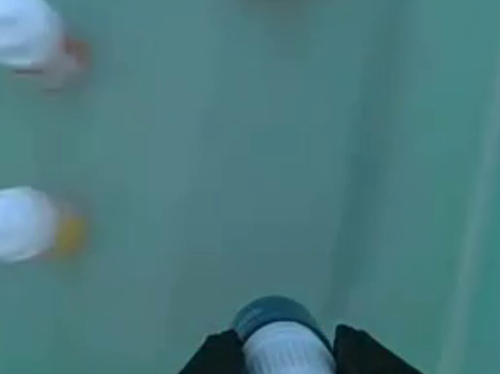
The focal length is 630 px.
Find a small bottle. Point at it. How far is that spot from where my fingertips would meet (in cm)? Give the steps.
Where the fingertips would meet: at (280, 349), depth ≈ 11.0 cm
Small bottle: at (12, 22), depth ≈ 14.8 cm
Forward = object depth − fingertip depth = 14.8 − 11.0 = 3.8 cm
Right of the fingertips ≈ -6.0 cm
Down from the fingertips ≈ -7.1 cm
Total distance = √(forward² + right² + down²) = √(3.8² + (-6.0)² + (-7.1)²) = 10.0 cm
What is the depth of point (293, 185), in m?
0.20
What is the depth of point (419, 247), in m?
0.20
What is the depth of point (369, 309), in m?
0.20
